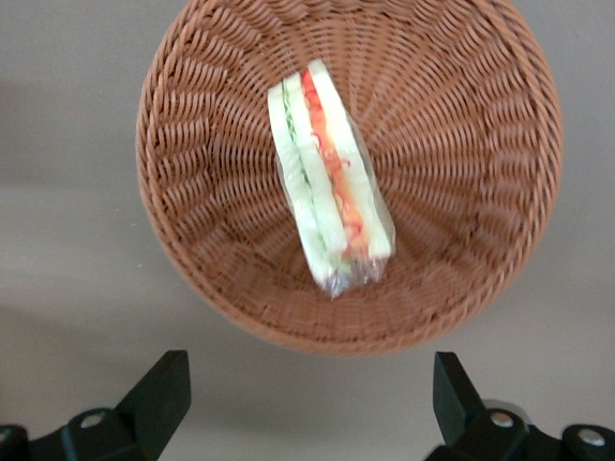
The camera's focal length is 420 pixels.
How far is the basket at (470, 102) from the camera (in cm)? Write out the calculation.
True size ~ 29.2 cm
Edge pixels: (137, 158), (560, 158)
Apparent size = 560 - 137 = 423 px
Distance = focal length * true size / apparent size = 420 * 29.2 / 423 = 29.0 cm
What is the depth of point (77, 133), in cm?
33.3
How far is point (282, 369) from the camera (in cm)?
40.1
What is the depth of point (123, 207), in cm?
35.2
